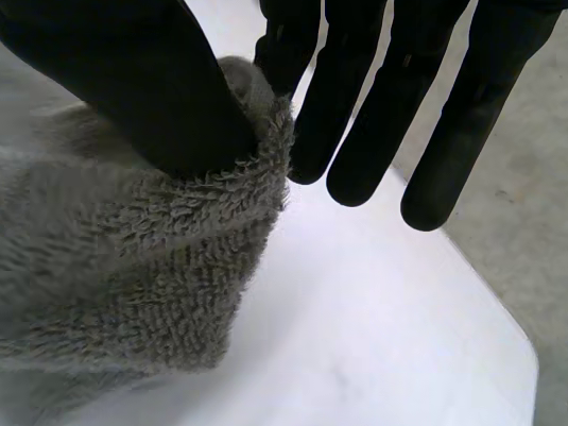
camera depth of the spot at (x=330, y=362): 366 millimeters
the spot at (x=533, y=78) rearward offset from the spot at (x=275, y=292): 168 millimeters
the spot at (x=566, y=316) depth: 608 millimeters
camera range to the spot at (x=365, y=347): 402 millimeters
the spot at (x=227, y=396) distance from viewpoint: 294 millimeters
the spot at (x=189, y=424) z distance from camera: 269 millimeters
